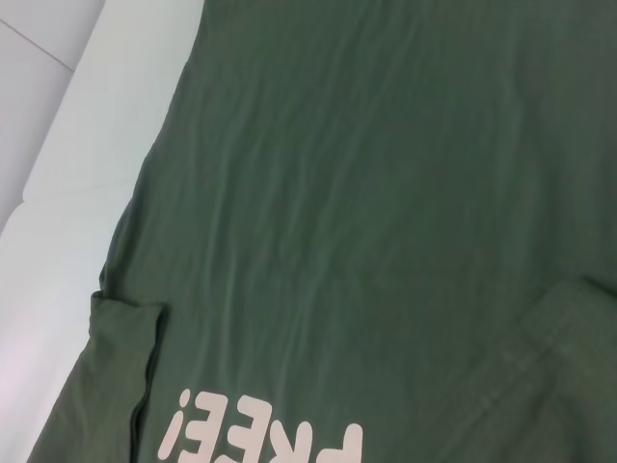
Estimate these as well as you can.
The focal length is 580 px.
1. Who's closer to the camera, point <89, 200> or point <72, 83>?
Options: point <72, 83> | point <89, 200>
point <89, 200>
2. Quick one: depth of point <473, 431>?
Options: 473 mm | 293 mm | 182 mm
293 mm
3. Point <114, 146> nearer to the lens than point <438, 238>?
Options: Yes | No
No
